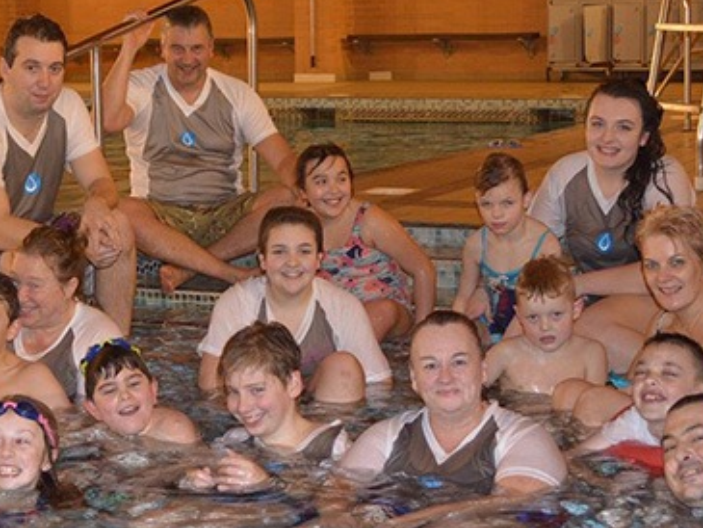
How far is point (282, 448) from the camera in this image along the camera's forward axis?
5.19 m

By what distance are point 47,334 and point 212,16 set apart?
15.6 metres

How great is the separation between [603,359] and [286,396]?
1359mm

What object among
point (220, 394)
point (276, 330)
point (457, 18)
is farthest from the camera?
point (457, 18)

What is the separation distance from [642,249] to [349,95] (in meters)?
12.4

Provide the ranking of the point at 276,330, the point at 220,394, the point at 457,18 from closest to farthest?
1. the point at 276,330
2. the point at 220,394
3. the point at 457,18

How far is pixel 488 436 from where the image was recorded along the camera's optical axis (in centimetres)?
477

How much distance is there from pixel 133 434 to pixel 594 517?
1.52 m

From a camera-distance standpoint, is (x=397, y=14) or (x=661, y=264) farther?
(x=397, y=14)

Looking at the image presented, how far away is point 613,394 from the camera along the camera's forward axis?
5.53 m

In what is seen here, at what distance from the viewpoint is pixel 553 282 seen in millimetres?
5658

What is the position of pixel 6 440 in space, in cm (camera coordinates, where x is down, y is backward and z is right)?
(49, -473, -96)

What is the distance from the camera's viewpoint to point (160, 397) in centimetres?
624

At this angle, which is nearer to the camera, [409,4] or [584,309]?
[584,309]

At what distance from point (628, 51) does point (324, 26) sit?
3.78 metres

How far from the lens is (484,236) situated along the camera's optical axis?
6.58 meters

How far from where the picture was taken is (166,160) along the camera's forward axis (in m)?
7.95

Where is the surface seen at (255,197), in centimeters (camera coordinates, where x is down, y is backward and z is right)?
(-30, -777, -44)

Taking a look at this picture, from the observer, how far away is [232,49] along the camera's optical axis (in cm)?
2143

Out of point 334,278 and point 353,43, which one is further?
point 353,43

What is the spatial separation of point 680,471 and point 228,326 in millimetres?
2146

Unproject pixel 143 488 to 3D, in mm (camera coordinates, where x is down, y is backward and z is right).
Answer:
(657, -4991, -609)

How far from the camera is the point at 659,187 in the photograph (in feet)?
20.9
